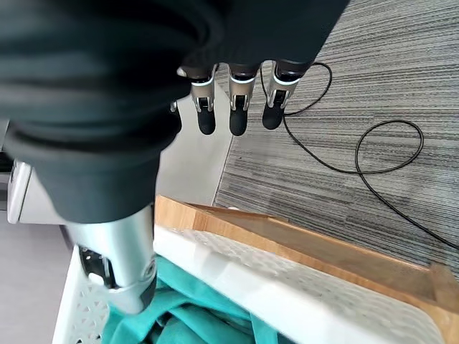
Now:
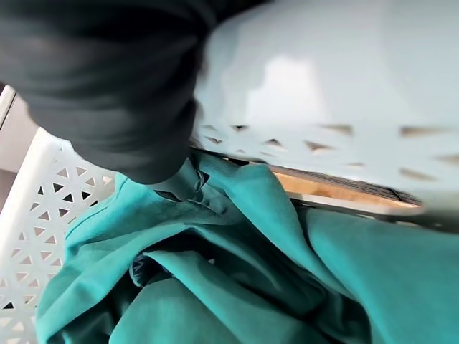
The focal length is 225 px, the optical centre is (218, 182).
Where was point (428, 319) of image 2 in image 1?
out of view
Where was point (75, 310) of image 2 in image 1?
out of view
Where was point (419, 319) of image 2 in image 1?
out of view
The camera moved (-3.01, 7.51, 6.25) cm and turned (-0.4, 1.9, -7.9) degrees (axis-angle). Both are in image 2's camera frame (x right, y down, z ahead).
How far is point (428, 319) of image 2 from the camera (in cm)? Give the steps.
Match in image 1: out of view, so can't triangulate
Estimated depth ≈ 5.9 cm
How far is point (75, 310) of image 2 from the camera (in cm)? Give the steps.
Match in image 1: out of view, so can't triangulate
Estimated depth ≈ 10.2 cm
